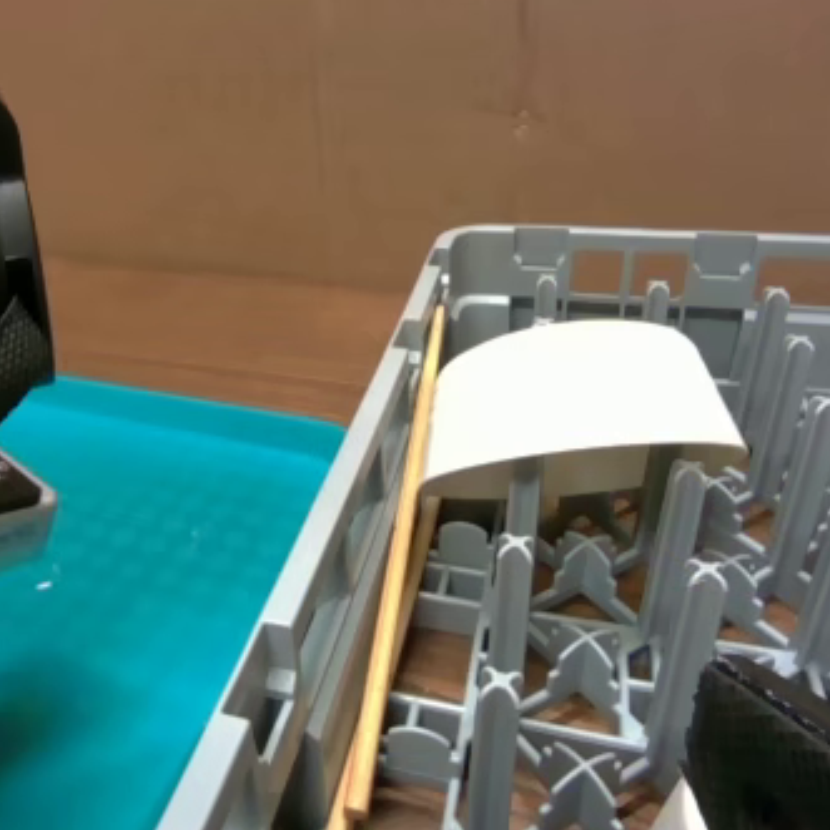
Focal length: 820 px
**Work out how far the gripper fingertips are from the grey rack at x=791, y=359.
a: 33.0 cm
b: 275.8 cm
c: 67.0 cm
d: 135.9 cm**
a: 33.0 cm

**How far across, left or right, is the teal tray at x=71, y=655 from the jaws?
a: left: 9.5 cm
b: right: 9.5 cm**
a: left: 9.5 cm

**please estimate depth for the teal tray
a: 8.9 cm
b: 4.6 cm
c: 17.2 cm
d: 33.3 cm**
d: 33.3 cm

